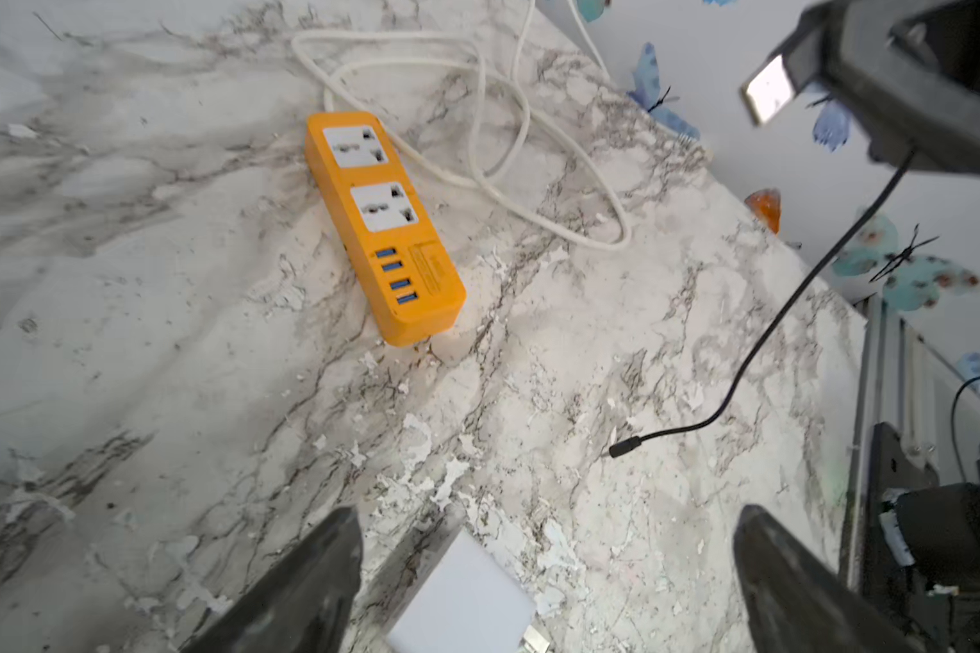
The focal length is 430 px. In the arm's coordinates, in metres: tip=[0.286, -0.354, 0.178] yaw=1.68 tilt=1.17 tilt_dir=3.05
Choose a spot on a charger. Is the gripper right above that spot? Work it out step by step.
Charger: at (466, 600)
Where the gripper would land: (404, 585)
Error right in the picture ≈ 0.024 m
Error up in the picture ≈ -0.006 m
Picture right, in the arm's axes = (cos(yaw), sin(yaw)) = (cos(1.68), sin(1.68)) = (-0.109, 0.994)
Picture up, in the arm's axes = (-sin(yaw), cos(yaw)) = (-0.994, -0.109)
Move = error right × picture right + error up × picture up = 0.024 × (-0.109, 0.994) + (-0.006) × (-0.994, -0.109) = (0.003, 0.025) m
New position = tip + move = (0.286, -0.354) + (0.003, 0.025) = (0.289, -0.329) m
Distance to move = √(0.003² + 0.025²) = 0.025 m
Lined up (within 0.02 m)? 0.025 ≥ 0.02, so no
